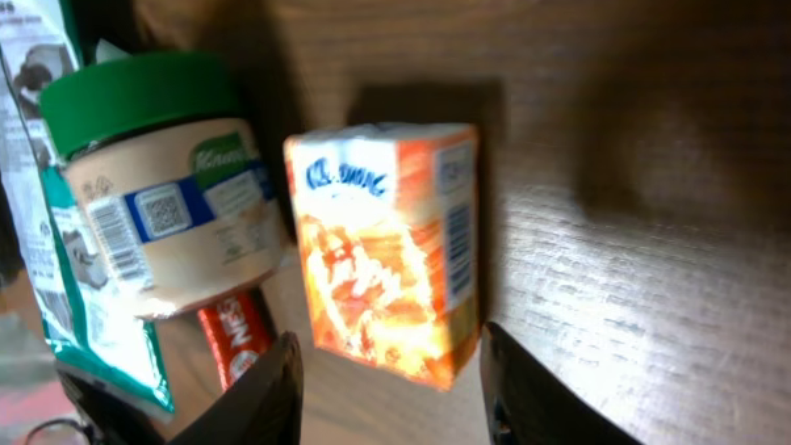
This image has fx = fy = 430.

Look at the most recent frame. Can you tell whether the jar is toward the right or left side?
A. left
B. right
A
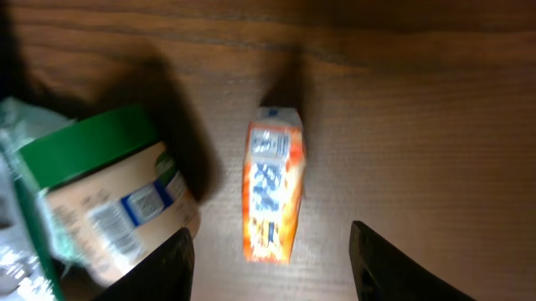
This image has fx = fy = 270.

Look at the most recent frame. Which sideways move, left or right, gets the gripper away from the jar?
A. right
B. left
A
